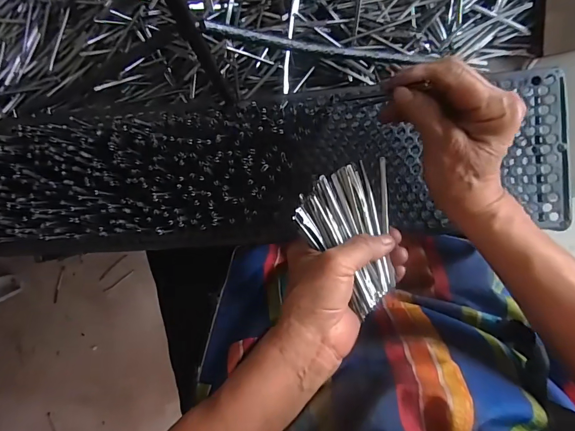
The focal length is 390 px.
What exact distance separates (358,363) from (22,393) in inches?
42.98

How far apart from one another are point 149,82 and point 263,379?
350 millimetres

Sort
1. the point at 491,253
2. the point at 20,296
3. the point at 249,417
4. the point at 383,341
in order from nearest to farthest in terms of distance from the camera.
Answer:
the point at 249,417
the point at 491,253
the point at 383,341
the point at 20,296

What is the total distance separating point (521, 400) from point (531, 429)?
0.066 ft

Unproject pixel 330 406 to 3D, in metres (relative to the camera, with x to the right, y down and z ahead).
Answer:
(0.032, 0.146, 0.300)

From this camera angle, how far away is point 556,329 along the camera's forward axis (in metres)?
0.309

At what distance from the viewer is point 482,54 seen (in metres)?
0.450

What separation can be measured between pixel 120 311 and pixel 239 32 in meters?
0.952

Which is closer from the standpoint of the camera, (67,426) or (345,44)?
(345,44)

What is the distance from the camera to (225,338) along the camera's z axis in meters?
0.473

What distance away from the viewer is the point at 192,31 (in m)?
0.223

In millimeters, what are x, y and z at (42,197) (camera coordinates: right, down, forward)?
(-229, -17, 342)

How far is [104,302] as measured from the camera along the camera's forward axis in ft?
3.305

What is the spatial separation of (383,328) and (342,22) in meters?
0.311

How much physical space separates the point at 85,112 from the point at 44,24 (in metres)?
0.113

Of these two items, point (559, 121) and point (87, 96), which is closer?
point (559, 121)

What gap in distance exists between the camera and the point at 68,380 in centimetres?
100.6

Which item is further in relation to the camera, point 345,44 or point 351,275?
point 345,44

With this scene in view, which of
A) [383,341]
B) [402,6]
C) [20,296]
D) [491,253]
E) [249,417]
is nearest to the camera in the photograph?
[249,417]

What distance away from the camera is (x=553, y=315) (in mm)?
306

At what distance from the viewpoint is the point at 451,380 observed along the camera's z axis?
0.973 ft

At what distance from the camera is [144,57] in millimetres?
421

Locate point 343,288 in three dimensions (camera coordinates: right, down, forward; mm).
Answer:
(41, 55, 292)
